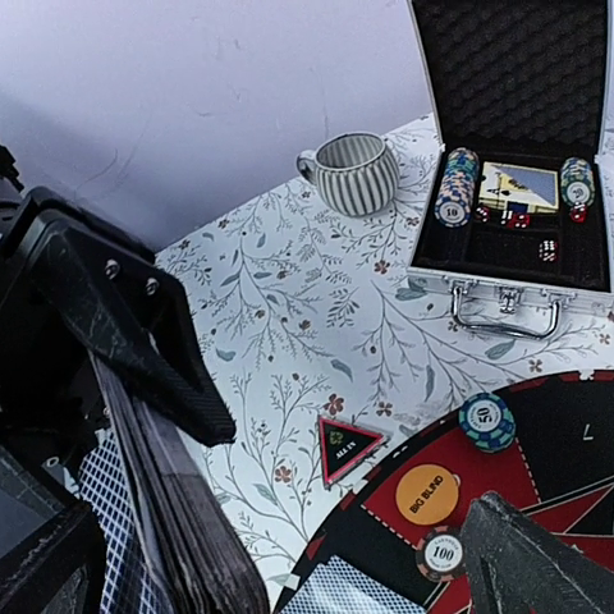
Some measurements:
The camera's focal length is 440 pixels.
To be aimed dead at the mug, I should move in my camera view up.
From the fingertips, the distance to the triangular all-in marker comes to 10 inches.
The forward distance from the fingertips along the gripper's pointing direction to the mug is 16 inches.
Seen from the wrist camera, the mug is offset from the fingertips by 3 inches to the right.
